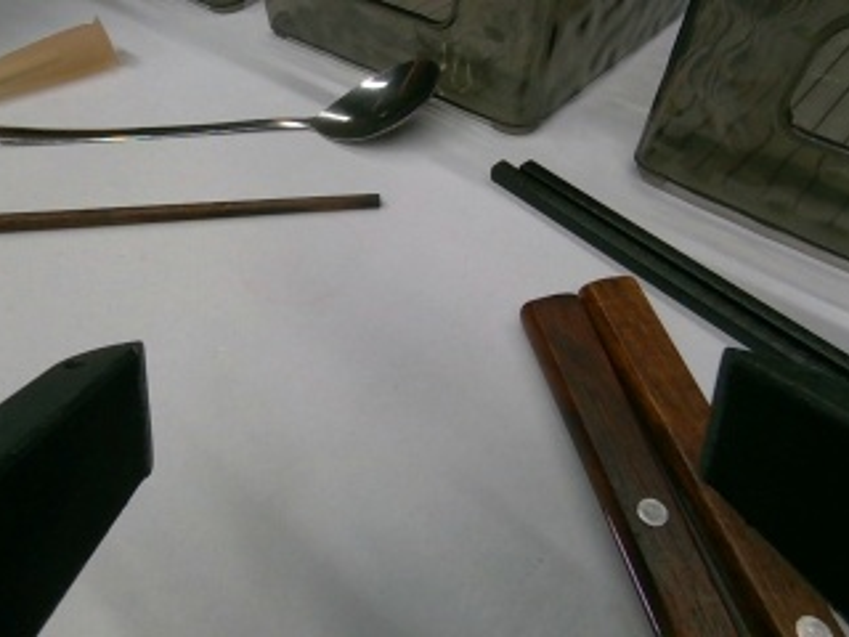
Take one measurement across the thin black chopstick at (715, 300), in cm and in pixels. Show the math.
True span ≈ 11.3 cm
Opposite edges: (495, 165), (843, 378)
Span in the image = √((843 - 495)² + (378 - 165)²) = 408 px
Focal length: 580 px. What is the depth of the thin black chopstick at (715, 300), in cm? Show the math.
Depth = focal length × true span / span in the image = 580 × 11.3 / 408 = 16.1 cm
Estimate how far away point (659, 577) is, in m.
0.109
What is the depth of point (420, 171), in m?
0.203
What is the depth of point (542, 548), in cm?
12.1
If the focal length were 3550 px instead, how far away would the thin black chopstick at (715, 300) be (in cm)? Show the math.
Depth = focal length × true span / span in the image = 3550 × 11.3 / 408 = 98.3 cm
